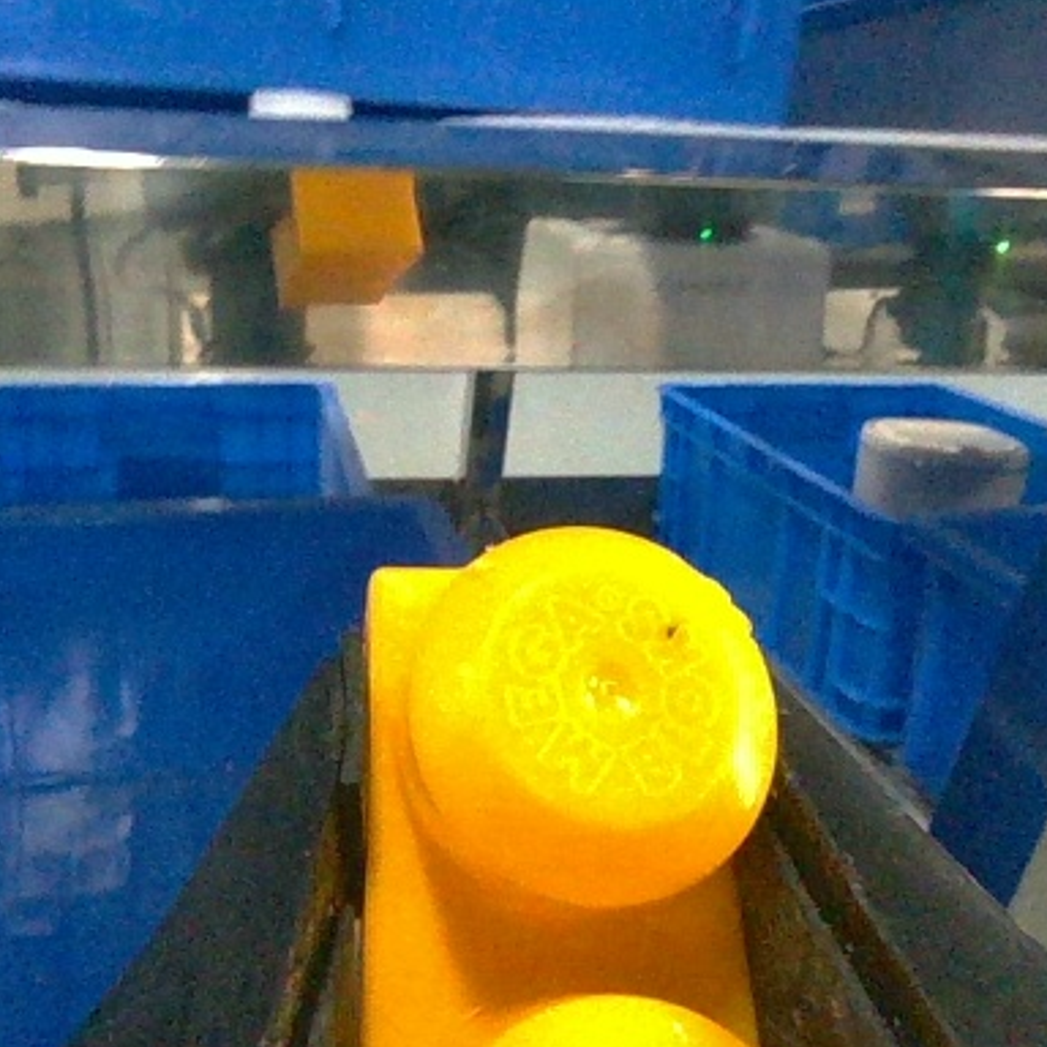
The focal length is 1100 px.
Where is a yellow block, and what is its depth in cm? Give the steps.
Location: (573, 707)
Edges: (568, 530), (568, 1032)
Size in pixels = 1032 − 530 = 502 px
Actual size ≈ 3.2 cm
Depth = focal length × actual size ÷ size in pixels = 1100 × 3.2 ÷ 502 = 7.0 cm
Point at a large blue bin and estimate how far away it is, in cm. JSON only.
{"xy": [762, 511], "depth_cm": 90.8}
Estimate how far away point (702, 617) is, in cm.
7.5
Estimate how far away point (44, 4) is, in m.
0.236
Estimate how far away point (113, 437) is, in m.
1.059
